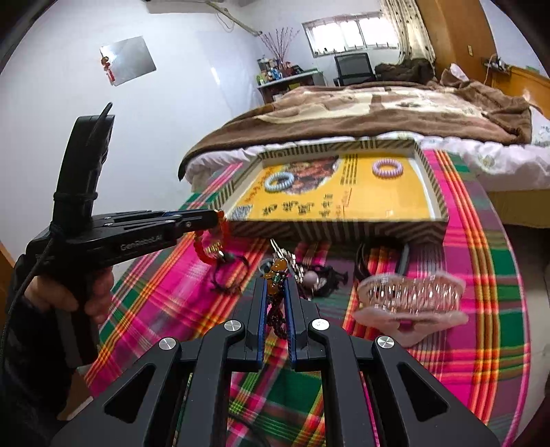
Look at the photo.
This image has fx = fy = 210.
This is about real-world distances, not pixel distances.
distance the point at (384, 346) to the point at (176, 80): 194.2 centimeters.
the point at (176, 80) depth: 127.3 centimeters.
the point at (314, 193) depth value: 31.2 centimeters.
